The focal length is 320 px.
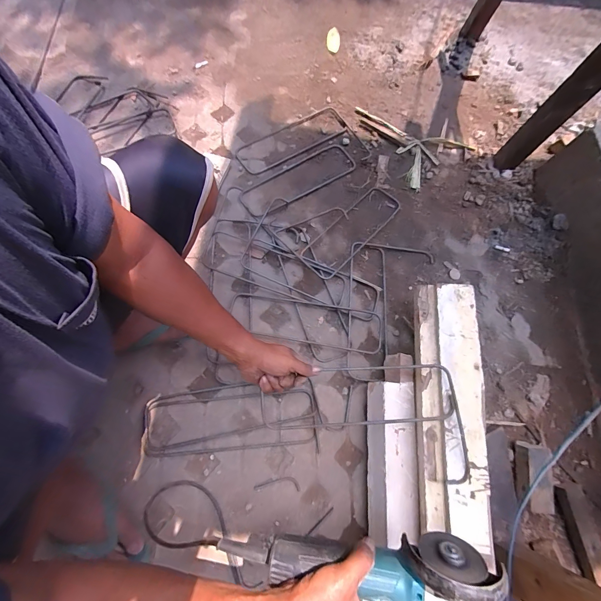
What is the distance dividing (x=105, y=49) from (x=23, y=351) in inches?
44.11

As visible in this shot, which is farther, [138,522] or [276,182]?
[276,182]

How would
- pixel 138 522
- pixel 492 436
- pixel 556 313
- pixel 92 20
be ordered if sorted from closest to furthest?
pixel 138 522
pixel 492 436
pixel 556 313
pixel 92 20

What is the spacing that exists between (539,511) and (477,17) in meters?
1.430

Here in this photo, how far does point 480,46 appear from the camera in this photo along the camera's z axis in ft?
3.647

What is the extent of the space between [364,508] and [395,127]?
40.11 inches

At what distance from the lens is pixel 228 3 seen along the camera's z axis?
1.073 metres

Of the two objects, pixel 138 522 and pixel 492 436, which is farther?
pixel 492 436

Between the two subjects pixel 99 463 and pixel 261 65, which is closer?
pixel 99 463

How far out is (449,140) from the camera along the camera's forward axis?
0.965 metres

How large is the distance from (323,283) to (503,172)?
665 mm

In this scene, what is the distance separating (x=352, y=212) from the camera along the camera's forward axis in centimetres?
86.6

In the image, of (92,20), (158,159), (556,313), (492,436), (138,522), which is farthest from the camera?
(92,20)

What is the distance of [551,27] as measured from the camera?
116.2 centimetres

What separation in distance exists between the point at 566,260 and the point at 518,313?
18.6 cm

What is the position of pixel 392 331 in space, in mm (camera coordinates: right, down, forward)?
(223, 75, 769)

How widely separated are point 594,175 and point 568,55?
0.697 m

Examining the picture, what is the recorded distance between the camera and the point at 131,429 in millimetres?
634

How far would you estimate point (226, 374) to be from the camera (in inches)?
27.12

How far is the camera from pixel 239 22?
1047 mm

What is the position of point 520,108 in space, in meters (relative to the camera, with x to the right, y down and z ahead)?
(0.700, -0.609, 1.006)

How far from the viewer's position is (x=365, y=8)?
113.2 cm

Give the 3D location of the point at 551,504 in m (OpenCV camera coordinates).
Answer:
(0.519, 0.423, 0.657)
